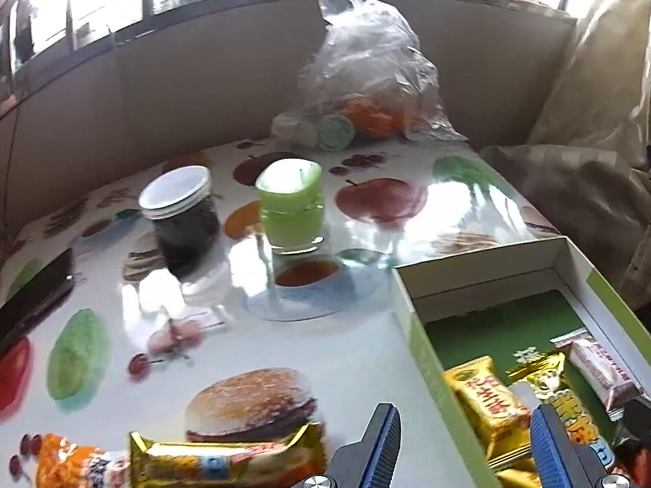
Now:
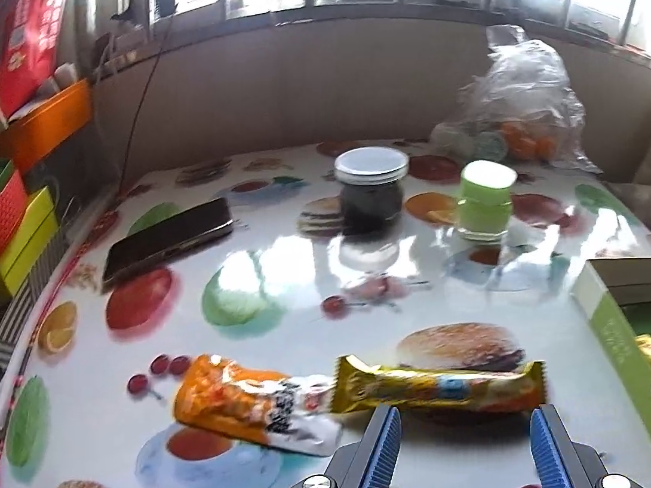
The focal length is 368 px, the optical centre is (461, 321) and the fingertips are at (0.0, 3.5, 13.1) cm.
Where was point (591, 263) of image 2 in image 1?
[398, 272]
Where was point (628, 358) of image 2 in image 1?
[443, 399]
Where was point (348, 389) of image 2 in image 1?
[136, 468]
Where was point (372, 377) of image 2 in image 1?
[148, 457]
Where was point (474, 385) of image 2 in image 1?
[235, 463]
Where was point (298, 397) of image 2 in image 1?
[107, 475]
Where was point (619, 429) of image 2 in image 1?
out of view
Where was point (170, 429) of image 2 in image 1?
out of view
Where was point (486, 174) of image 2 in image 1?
[283, 178]
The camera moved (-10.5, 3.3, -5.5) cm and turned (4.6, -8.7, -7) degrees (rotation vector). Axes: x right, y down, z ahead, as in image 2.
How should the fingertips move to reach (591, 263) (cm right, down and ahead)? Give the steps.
Match in image 1: (398, 272)
Lens distortion: small
Without the rotation = (398, 272) rotated by (-4.6, 8.7, 7) degrees = (459, 298)
Shift in x = 459 - 591 = -132 px
Pixels from centre = 459 - 461 = -2 px
Depth = (focal length · move right - pixels from centre · move ahead) / shift = (368 · (-10.5) - (-2) · (-5.5)) / (-132) = (-3864 - 11) / (-132) = -3875 / (-132) = 29.4 cm
Right of the camera ≈ 10.9 cm
Down from the camera ≈ -4.9 cm
Offset = (right, down, depth) - fingertips = (10.9, -4.9, 29.4) - (0.0, 3.5, 13.1) = (10.9, -8.4, 16.3) cm
Is that point where the fingertips would close? no
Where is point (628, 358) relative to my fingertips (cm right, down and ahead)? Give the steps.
Match in image 1: (443, 399)
Lens distortion: too large to triangulate
Depth ≈ 24.6 cm
Right of the camera ≈ 12.1 cm
Down from the camera ≈ 2.6 cm
Offset = (right, down, depth) - fingertips = (12.1, 2.6, 24.6) - (0.0, 3.5, 13.1) = (12.1, -0.9, 11.5) cm
Is that point where the fingertips would close? no
